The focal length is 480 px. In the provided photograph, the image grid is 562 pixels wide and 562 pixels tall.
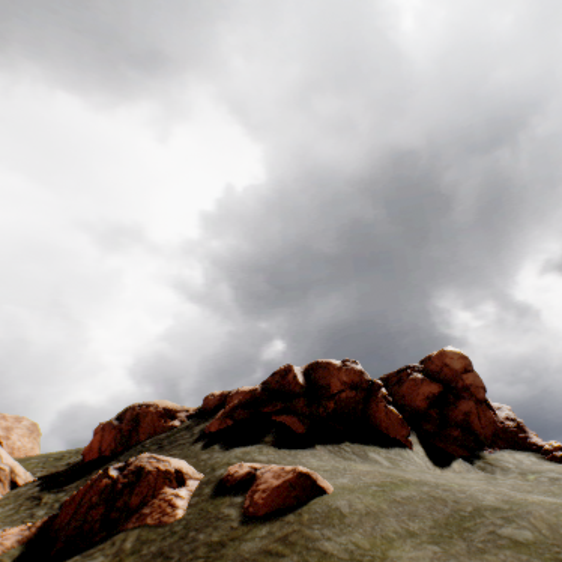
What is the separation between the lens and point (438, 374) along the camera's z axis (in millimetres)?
34741

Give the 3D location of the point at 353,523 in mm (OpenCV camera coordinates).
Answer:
(2305, 7623, 14264)

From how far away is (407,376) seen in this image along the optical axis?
3540 centimetres

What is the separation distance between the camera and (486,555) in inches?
498

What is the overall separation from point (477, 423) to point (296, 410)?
1415cm

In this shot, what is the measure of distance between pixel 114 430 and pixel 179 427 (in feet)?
15.8

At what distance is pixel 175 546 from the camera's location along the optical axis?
15.5 meters

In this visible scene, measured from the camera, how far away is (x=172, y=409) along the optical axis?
34161 millimetres

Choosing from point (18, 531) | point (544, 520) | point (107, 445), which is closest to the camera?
point (544, 520)

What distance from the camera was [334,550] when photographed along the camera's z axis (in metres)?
12.9

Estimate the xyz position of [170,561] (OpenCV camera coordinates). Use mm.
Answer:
(-3175, 8512, 14599)

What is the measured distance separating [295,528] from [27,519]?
16.4 m

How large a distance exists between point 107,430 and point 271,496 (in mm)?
21265

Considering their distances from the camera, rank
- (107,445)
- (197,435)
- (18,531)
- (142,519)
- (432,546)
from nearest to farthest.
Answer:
1. (432,546)
2. (142,519)
3. (18,531)
4. (197,435)
5. (107,445)

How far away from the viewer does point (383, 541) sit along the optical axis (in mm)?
13315

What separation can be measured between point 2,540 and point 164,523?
7.37m

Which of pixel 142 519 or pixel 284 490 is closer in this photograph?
pixel 284 490

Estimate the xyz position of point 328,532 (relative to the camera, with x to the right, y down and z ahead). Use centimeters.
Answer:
(147, 763, 1388)

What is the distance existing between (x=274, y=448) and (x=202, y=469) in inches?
138

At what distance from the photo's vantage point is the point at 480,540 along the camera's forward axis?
13.4m

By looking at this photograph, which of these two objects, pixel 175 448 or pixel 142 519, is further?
pixel 175 448

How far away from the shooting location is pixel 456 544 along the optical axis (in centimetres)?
1321

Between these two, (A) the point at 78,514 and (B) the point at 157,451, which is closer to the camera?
(A) the point at 78,514
